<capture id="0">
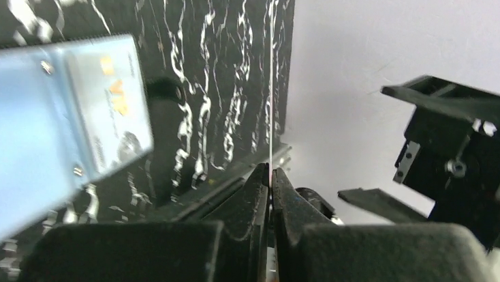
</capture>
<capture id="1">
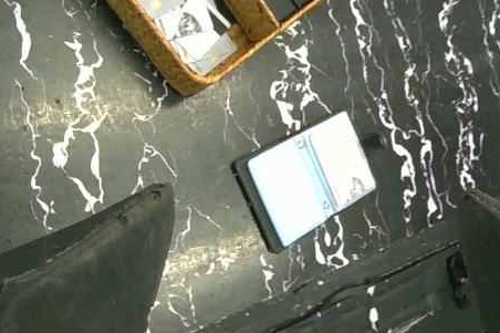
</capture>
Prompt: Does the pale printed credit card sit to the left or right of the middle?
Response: right

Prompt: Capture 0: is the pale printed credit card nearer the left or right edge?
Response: left

